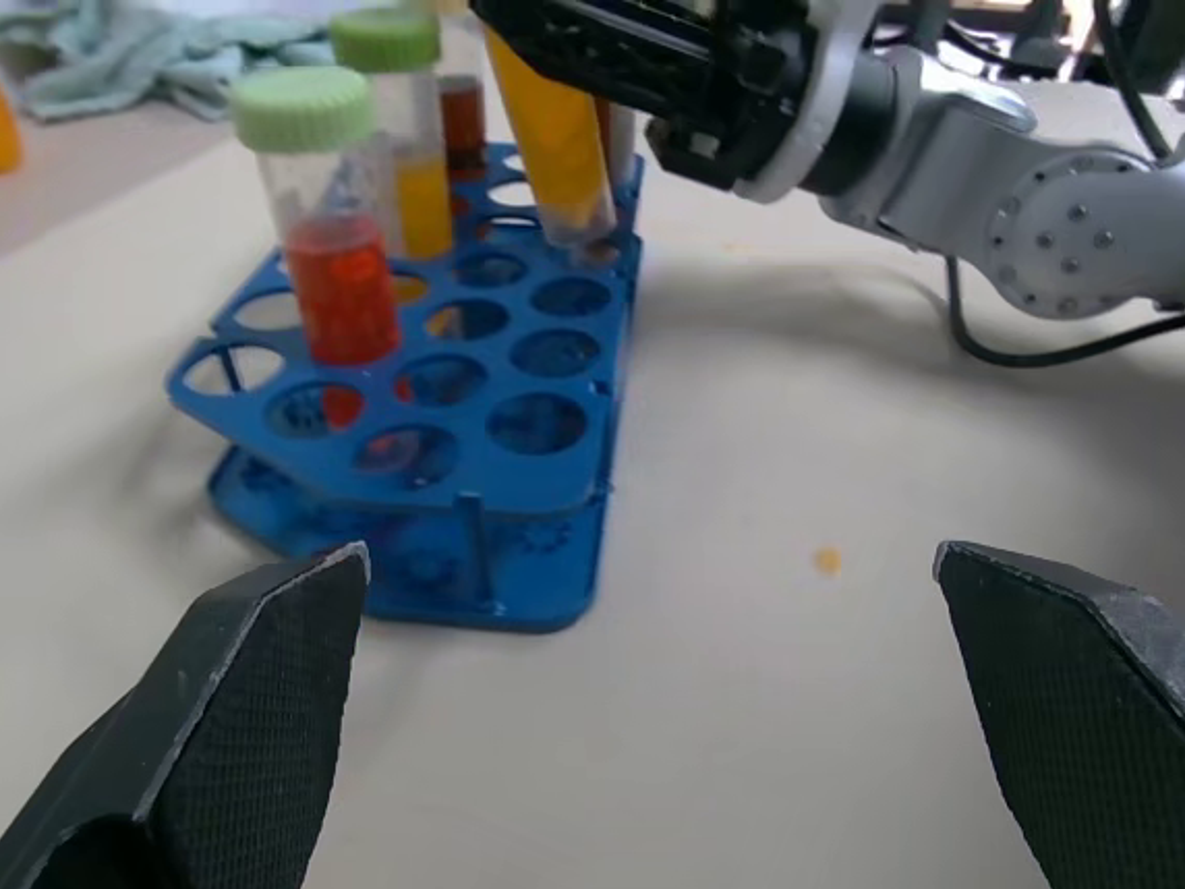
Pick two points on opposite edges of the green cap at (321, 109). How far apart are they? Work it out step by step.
Actual span ≈ 3.4 cm
Endpoints: (230, 109), (373, 109)
Span in the image = 373 - 230 = 143 px
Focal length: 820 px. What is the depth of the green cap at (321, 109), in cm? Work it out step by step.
Distance = focal length · actual span / span in the image = 820 · 3.4 / 143 = 19.5 cm
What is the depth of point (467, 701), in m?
0.206
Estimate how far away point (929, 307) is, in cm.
35.0
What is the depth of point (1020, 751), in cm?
8.4
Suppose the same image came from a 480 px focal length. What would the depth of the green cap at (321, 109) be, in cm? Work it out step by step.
Distance = focal length · actual span / span in the image = 480 · 3.4 / 143 = 11.4 cm
